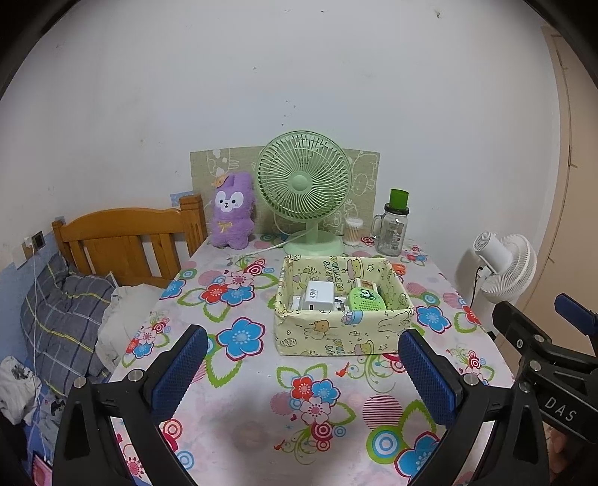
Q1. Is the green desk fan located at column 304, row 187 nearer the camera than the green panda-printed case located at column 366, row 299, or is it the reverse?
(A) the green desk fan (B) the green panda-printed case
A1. B

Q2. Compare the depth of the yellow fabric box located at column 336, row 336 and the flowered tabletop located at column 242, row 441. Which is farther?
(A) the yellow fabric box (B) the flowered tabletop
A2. A

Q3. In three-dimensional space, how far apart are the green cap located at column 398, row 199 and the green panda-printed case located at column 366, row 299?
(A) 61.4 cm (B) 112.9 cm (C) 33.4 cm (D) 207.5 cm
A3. C

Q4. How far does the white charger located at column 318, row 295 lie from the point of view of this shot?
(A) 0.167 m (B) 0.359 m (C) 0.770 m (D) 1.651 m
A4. B

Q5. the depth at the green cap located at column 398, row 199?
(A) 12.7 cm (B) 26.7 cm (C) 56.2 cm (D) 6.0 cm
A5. C

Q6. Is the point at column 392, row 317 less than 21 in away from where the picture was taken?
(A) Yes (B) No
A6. A

